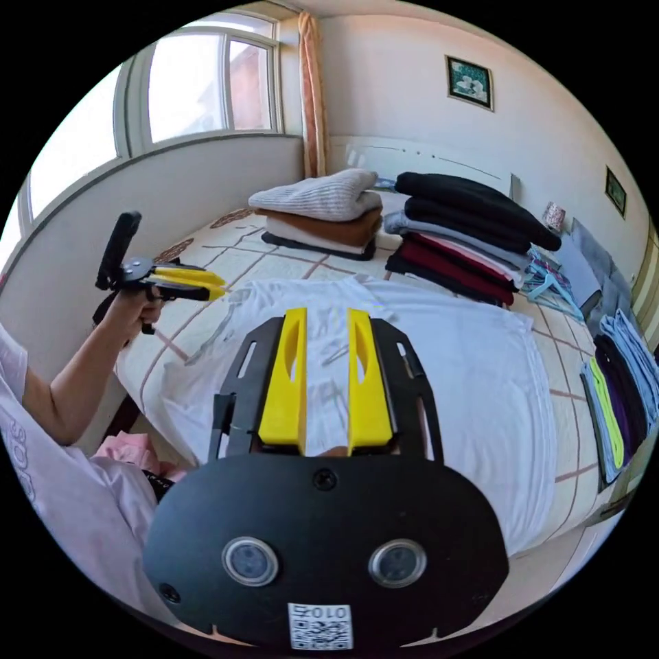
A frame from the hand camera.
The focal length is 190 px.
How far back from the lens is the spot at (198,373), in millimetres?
307 mm
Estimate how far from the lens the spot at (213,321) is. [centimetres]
39.0 cm
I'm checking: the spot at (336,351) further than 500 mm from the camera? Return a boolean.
false
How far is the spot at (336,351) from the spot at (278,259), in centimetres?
38.2 cm
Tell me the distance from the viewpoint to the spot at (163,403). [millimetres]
280 mm
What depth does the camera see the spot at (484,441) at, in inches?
8.6 in
